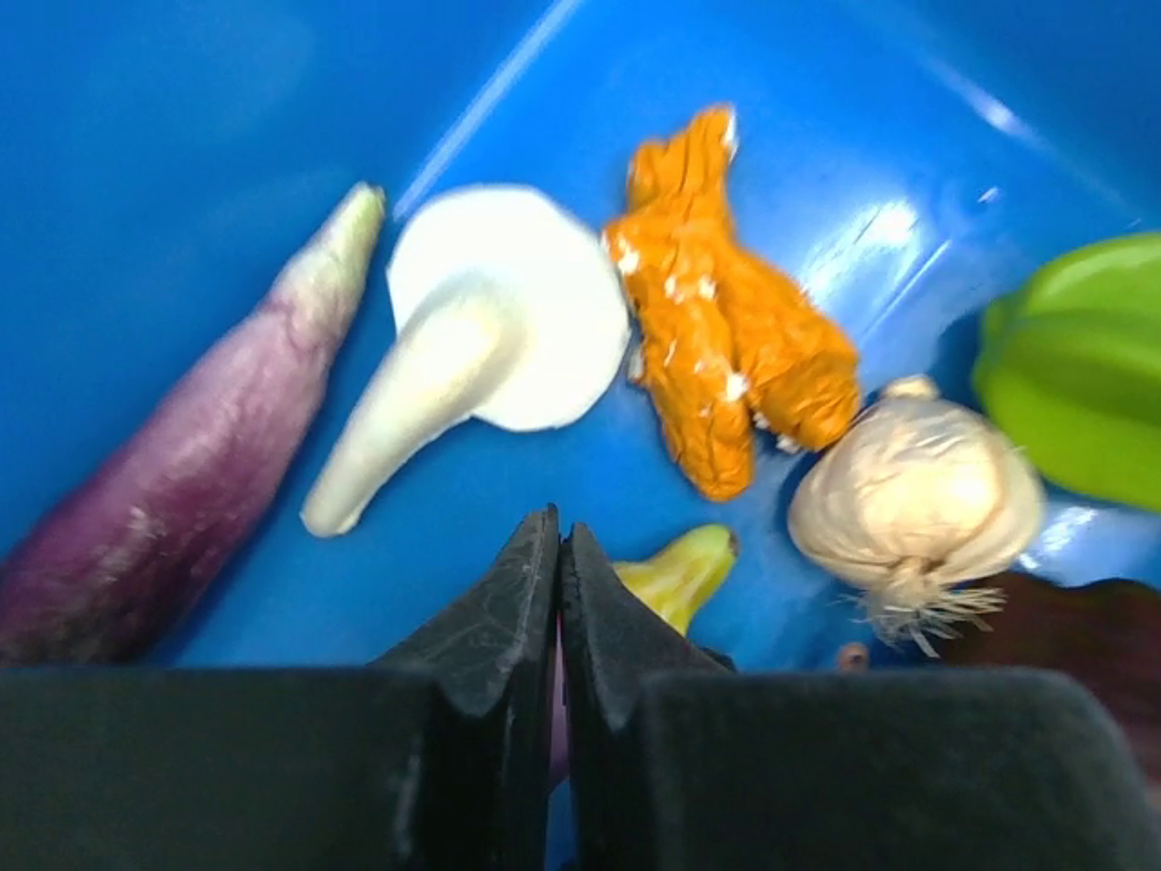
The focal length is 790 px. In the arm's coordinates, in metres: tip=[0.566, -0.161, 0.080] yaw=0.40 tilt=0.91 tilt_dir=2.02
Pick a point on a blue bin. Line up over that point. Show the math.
Blue bin: at (87, 155)
Spot straight below the gripper: (580, 521)
Offset right in the image ~ -0.083 m
Offset up in the image ~ 0.071 m
Image right, in the arm's axes = (cos(yaw), sin(yaw)) = (cos(0.40), sin(0.40)) = (0.921, 0.389)
Image up, in the arm's axes = (-sin(yaw), cos(yaw)) = (-0.389, 0.921)
Move = offset right * image right + offset up * image up = -0.083 * (0.921, 0.389) + 0.071 * (-0.389, 0.921) = (-0.104, 0.033) m
Target = tip + move = (0.566, -0.161) + (-0.104, 0.033) = (0.462, -0.128) m
Distance to move = sqrt((-0.104)**2 + 0.033**2) = 0.109 m
Lined up before the move (within 0.02 m)? 0.109 >= 0.02, so no
